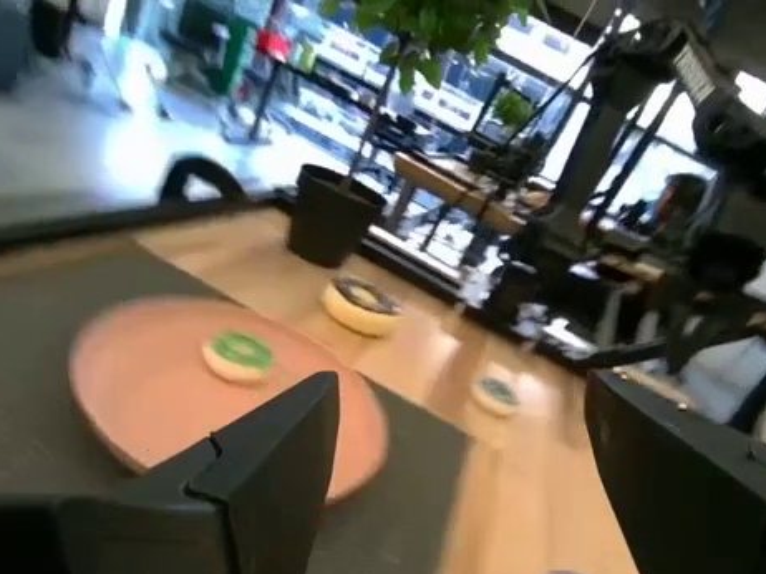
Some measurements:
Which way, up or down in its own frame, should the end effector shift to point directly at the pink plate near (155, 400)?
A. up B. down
B

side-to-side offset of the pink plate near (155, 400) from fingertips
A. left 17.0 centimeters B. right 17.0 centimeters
A

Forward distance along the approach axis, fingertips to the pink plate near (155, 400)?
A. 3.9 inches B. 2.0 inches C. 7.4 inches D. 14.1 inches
C

